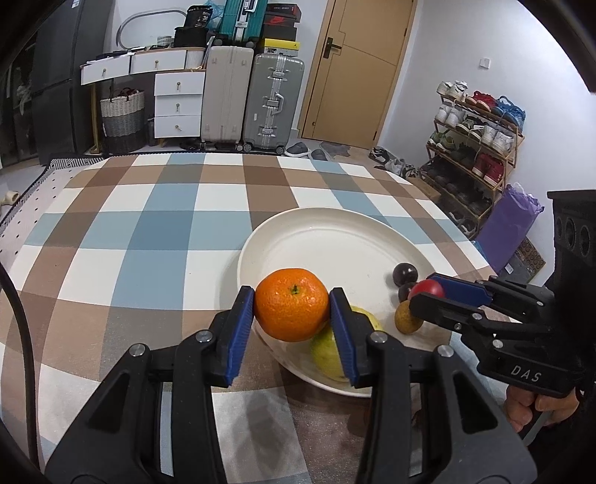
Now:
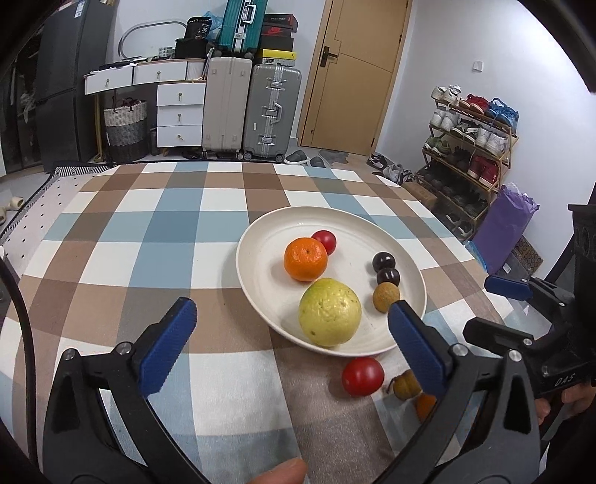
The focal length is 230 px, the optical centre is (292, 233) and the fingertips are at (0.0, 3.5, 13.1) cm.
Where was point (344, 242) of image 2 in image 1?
[360, 249]
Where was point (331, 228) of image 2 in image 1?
[346, 233]
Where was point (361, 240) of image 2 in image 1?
[379, 247]
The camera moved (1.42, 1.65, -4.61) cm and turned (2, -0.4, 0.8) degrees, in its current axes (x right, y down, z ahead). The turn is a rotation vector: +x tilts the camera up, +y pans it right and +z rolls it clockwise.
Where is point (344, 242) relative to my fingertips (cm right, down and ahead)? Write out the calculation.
Match in image 1: (360, 249)
Lens distortion: too large to triangulate
Depth by eye ~ 33.1 cm
Right of the camera = (x - centre x) * depth / focal length = (344 - 292) * 33.1 / 230 = 7.5 cm
Down from the camera = (y - centre y) * depth / focal length = (242 - 233) * 33.1 / 230 = 1.3 cm
Offset = (right, down, depth) - fingertips = (7.5, 1.3, 33.1) - (0.0, 3.5, 13.1) = (7.5, -2.2, 20.0) cm
Between the fingers? no
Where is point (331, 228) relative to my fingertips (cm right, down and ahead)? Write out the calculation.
Match in image 1: (346, 233)
Lens distortion: small
Without the rotation = (346, 233) rotated by (-2, 0.4, -0.8) degrees = (348, 240)
Shift in x = 348 - 331 = 17 px
Pixels from centre = 348 - 292 = 56 px
Depth = (focal length * move right - pixels from centre * move ahead) / shift = (230 * 1.42 - 56 * (-4.61)) / 17 = (326.6 - (-258.16)) / 17 = 584.76 / 17 = 34.4 cm
Right of the camera ~ 6.0 cm
Down from the camera ~ -0.7 cm
Offset = (right, down, depth) - fingertips = (6.0, -0.7, 34.4) - (0.0, 3.5, 13.1) = (6.0, -4.2, 21.3) cm
Between the fingers? no
